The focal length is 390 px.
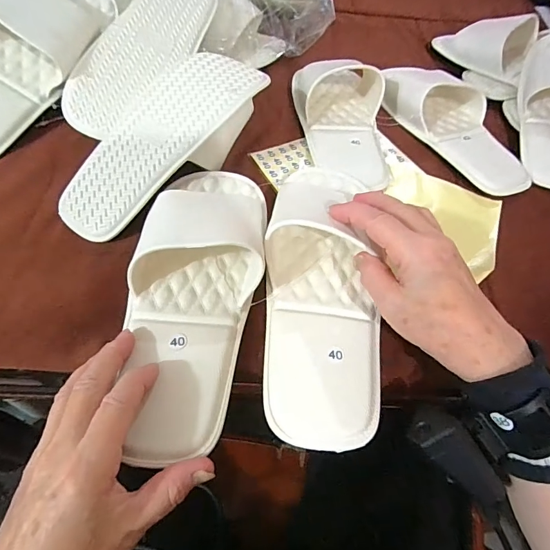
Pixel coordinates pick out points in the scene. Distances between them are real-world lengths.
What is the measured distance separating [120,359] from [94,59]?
1.068ft

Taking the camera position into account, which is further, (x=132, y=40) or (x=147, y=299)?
(x=132, y=40)

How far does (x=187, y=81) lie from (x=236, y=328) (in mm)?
248

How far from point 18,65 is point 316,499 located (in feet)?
2.04

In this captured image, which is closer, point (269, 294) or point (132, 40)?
point (269, 294)

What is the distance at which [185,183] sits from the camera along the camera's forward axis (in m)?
0.36

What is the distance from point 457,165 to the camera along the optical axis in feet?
1.40

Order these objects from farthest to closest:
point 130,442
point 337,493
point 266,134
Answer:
point 337,493 → point 266,134 → point 130,442

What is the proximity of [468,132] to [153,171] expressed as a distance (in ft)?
1.18

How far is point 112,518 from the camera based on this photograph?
20.2 centimetres

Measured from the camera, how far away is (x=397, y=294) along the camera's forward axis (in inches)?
10.09

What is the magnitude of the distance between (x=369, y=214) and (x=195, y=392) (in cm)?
17.1

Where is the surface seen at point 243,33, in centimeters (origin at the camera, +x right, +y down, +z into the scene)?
(-3.9, -30.2, 48.7)

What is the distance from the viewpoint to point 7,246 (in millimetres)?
324

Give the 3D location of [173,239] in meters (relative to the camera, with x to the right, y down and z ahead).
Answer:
(-0.075, -0.026, 0.286)

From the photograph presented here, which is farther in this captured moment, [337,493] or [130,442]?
[337,493]

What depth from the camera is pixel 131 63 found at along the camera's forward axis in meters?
0.41

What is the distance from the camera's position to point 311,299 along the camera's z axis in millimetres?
308

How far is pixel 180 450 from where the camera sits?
0.24 metres

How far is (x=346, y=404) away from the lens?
26.5 cm

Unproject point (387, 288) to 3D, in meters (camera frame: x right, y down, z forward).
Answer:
(0.077, 0.009, 0.263)

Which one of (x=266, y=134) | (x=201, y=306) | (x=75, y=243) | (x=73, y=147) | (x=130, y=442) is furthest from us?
(x=266, y=134)

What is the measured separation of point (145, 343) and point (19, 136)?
11.15 inches
